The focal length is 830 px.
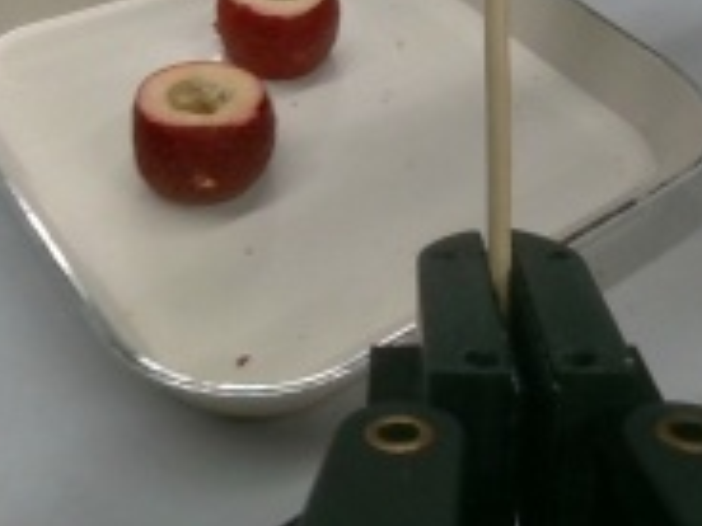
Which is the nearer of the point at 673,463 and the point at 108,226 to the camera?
the point at 673,463

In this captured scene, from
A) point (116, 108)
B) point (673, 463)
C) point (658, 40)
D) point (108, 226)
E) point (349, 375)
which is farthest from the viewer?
point (658, 40)

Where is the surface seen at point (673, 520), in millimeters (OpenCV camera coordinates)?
(23, 19, 58)

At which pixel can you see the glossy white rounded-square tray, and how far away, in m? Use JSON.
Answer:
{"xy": [139, 264], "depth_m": 0.169}

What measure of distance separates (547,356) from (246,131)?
0.354 ft

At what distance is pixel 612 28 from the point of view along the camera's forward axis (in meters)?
0.21

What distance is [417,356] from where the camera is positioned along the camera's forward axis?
0.282ft

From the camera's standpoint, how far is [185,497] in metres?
0.14

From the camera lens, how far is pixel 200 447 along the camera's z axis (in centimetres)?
14.5

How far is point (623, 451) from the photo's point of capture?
67 millimetres

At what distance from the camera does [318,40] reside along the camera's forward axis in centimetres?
20.5

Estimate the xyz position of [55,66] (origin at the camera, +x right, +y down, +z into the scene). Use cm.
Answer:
(-7.3, -4.9, 20.9)

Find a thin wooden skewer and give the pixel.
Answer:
(497, 28)

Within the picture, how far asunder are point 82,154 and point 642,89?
0.452 ft

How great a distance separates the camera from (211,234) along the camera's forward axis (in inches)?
6.90

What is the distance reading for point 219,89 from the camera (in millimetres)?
179

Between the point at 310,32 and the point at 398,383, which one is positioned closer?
the point at 398,383

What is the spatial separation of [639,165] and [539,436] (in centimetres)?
14.2

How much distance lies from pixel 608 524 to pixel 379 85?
0.16 m
